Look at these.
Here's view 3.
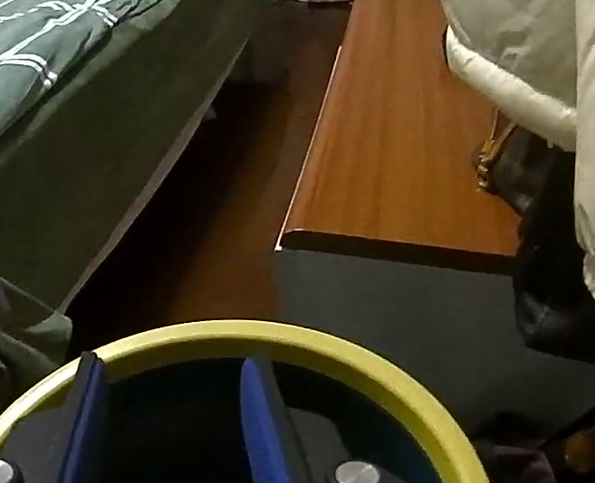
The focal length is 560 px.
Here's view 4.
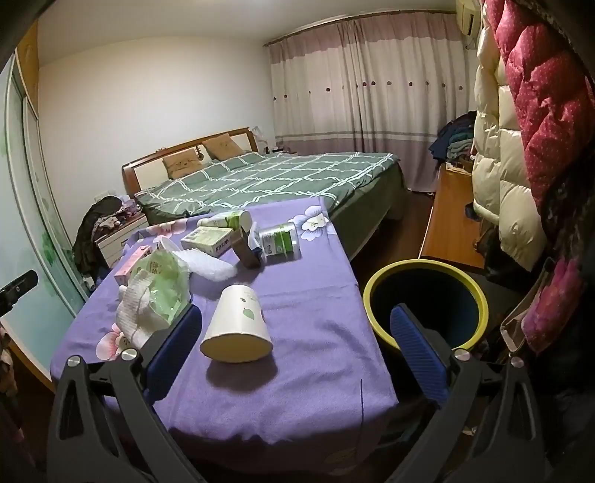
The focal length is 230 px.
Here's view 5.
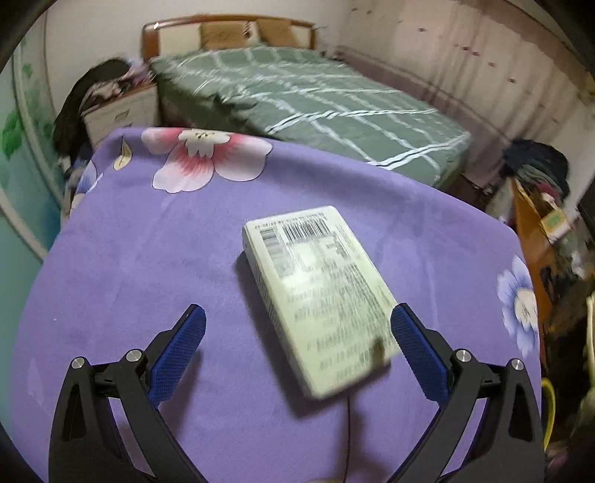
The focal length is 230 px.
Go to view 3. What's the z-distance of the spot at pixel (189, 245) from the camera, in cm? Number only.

138.4

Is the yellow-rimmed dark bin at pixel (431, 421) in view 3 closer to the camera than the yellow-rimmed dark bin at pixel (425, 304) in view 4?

yes

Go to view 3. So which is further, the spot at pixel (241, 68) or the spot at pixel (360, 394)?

spot at pixel (241, 68)

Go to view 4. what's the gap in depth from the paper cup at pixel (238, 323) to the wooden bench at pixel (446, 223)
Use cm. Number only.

55.3

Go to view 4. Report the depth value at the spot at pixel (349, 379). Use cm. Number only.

19.8

